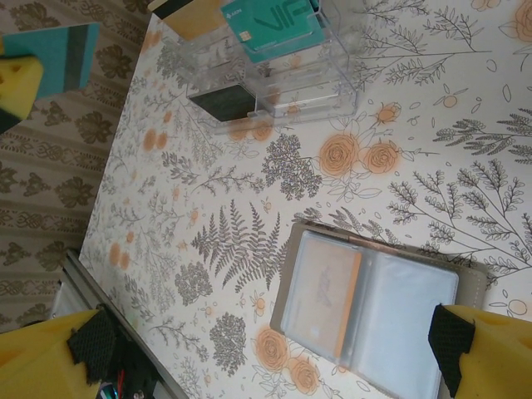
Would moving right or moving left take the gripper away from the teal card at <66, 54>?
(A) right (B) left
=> (A)
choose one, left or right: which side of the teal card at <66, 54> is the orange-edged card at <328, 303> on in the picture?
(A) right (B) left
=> (A)
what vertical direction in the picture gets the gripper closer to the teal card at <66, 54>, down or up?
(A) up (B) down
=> (A)
